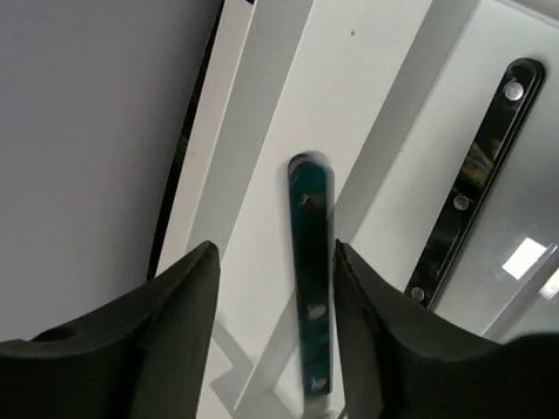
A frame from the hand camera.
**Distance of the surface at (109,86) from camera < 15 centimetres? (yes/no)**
No.

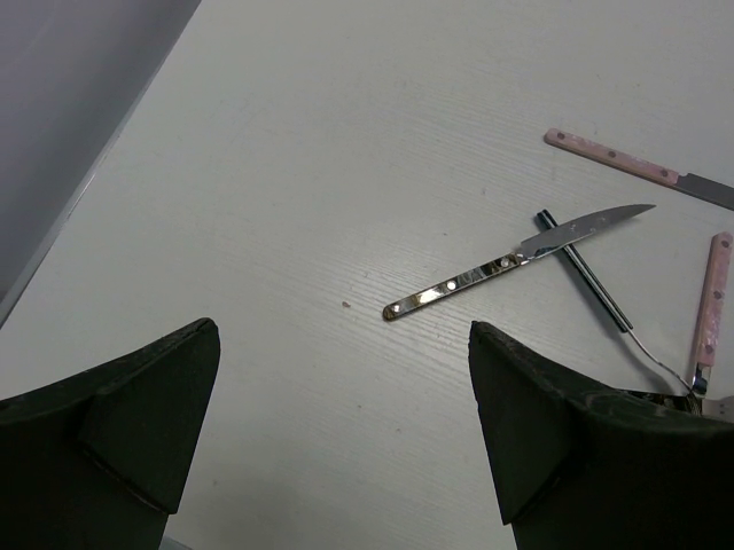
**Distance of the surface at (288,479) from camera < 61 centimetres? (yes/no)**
Yes.

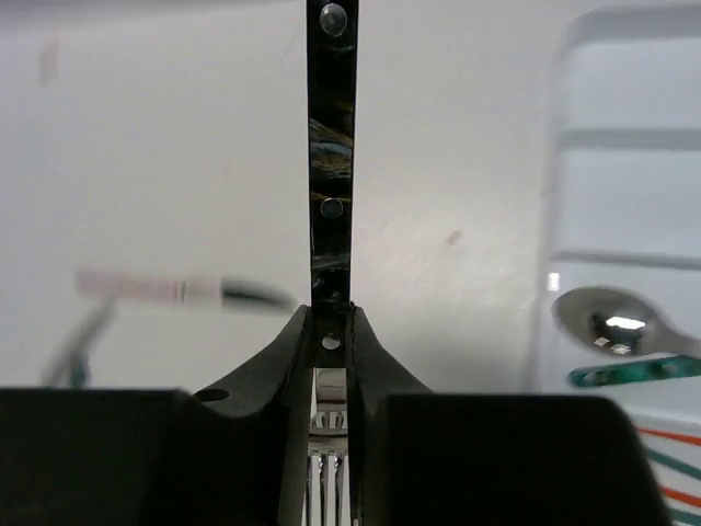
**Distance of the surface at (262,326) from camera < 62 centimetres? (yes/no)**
Yes.

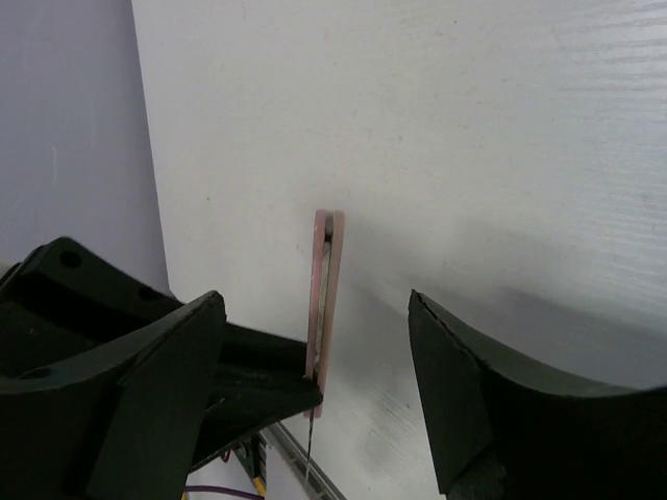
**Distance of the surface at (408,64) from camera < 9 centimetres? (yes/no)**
No.

